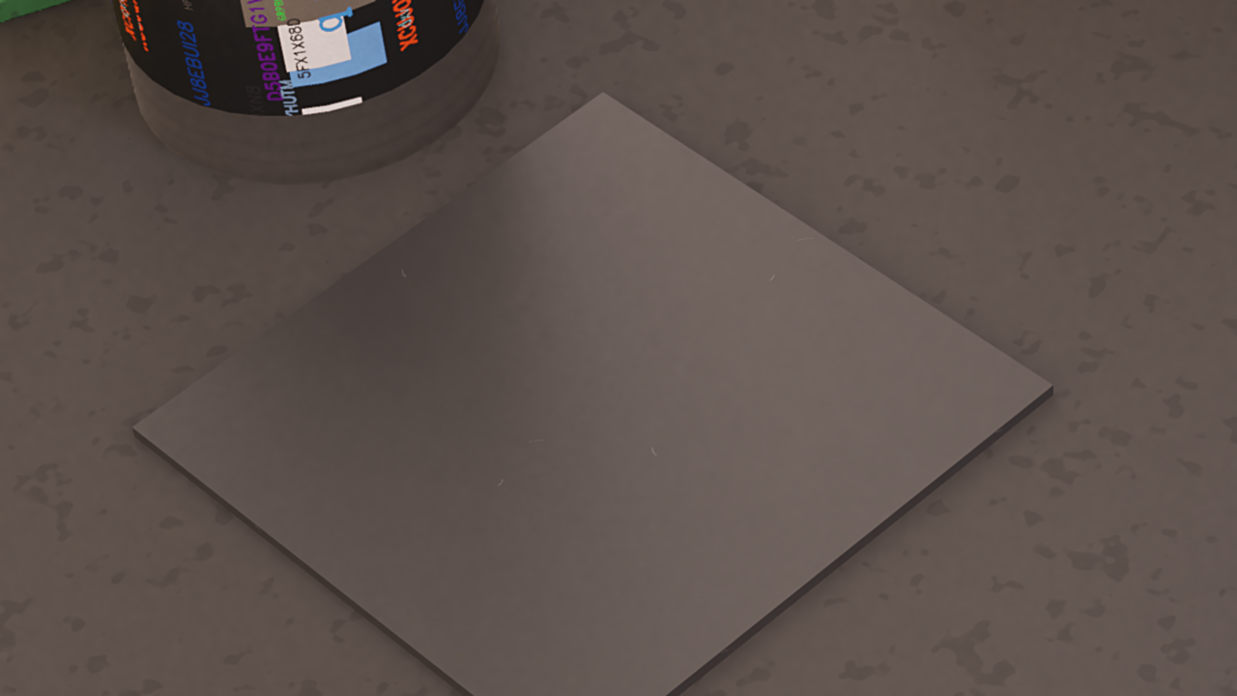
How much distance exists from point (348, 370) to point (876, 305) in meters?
0.08

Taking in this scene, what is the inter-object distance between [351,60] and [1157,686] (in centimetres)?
16.4

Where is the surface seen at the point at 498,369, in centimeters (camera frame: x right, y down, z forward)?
(-1.8, 0.3, 64.5)

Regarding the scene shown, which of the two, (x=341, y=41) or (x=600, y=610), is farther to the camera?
(x=341, y=41)

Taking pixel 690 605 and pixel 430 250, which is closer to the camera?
pixel 690 605

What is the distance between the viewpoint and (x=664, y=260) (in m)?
0.66

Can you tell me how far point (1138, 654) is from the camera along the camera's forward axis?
598 millimetres

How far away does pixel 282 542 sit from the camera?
625 mm

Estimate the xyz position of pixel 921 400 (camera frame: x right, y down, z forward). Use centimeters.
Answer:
(4.5, 0.8, 63.2)

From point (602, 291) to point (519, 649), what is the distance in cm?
7.1

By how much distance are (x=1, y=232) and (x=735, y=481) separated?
13.3 centimetres

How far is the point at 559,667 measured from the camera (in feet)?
1.98

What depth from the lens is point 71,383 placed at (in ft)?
2.15

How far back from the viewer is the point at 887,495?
0.62 m

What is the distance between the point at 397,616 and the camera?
61.3 centimetres

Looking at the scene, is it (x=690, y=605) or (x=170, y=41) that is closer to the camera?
(x=690, y=605)

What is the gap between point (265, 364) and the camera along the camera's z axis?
25.63 inches

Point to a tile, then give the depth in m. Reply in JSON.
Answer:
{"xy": [591, 419], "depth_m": 0.636}
